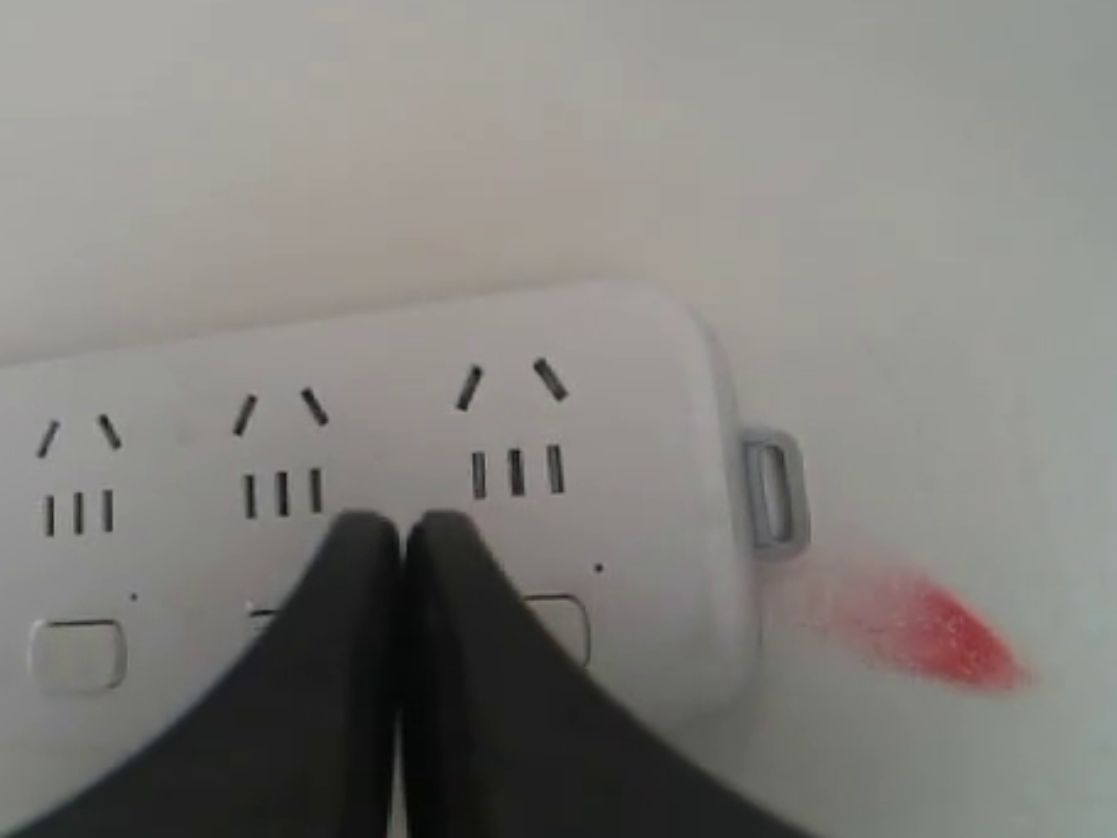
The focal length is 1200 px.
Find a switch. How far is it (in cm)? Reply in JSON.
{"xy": [79, 655], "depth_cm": 21.7}
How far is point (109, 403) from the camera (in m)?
0.224
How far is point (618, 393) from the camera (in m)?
0.188
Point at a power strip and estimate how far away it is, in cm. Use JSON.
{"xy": [25, 552], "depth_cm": 22.5}
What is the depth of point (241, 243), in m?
0.244
